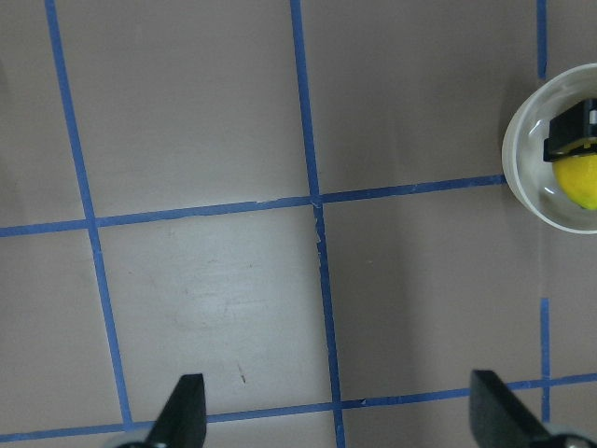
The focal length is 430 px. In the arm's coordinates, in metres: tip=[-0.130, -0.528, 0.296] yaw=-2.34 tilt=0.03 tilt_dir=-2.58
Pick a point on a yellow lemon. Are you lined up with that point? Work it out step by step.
Yellow lemon: pixel (575, 173)
Where the gripper would land: (307, 245)
Offset right in the image ~ 0.242 m
Offset up in the image ~ 0.071 m
Image right, in the arm's axes = (cos(yaw), sin(yaw)) = (cos(-2.34), sin(-2.34)) = (-0.696, -0.718)
Image up, in the arm's axes = (-sin(yaw), cos(yaw)) = (0.718, -0.696)
Move = offset right * image right + offset up * image up = 0.242 * (-0.696, -0.718) + 0.071 * (0.718, -0.696) = (-0.117, -0.223) m
Goal = tip + move = (-0.130, -0.528) + (-0.117, -0.223) = (-0.247, -0.751) m
Length of the move = sqrt((-0.117)**2 + (-0.223)**2) = 0.252 m
Lined up (within 0.02 m)? 0.252 >= 0.02, so no
